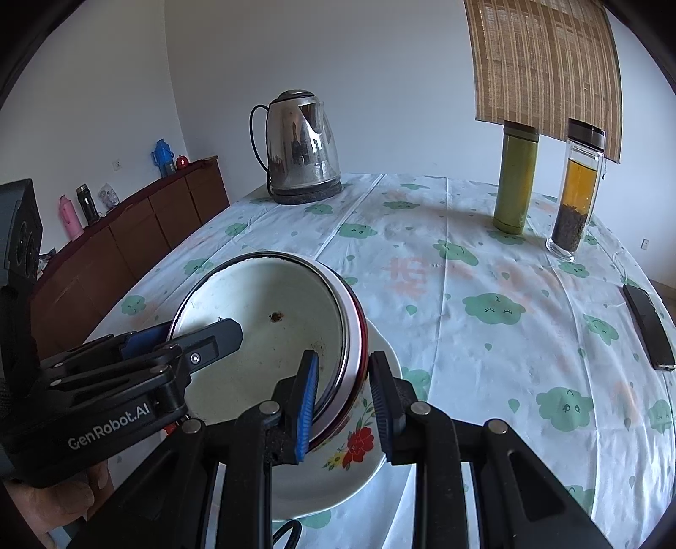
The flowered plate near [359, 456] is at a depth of 5 inches.
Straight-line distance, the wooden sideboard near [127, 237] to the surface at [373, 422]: 79 inches.
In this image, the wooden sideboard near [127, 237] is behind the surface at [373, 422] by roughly 48 inches.
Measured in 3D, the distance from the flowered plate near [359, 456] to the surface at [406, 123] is 68 inches.
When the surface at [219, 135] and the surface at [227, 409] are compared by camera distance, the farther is the surface at [219, 135].
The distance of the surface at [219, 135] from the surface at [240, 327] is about 95 inches.
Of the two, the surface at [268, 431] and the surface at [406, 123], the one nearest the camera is the surface at [268, 431].
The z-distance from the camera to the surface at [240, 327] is 5 inches.
